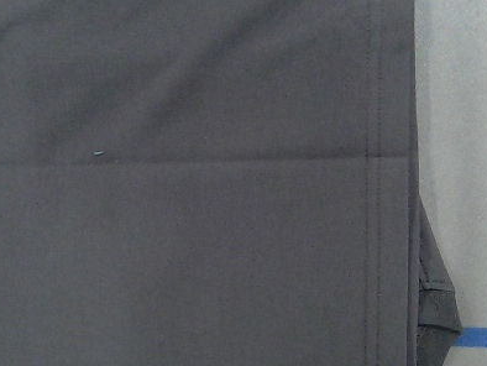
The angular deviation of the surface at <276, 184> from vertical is 89 degrees.
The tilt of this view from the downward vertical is 12 degrees.
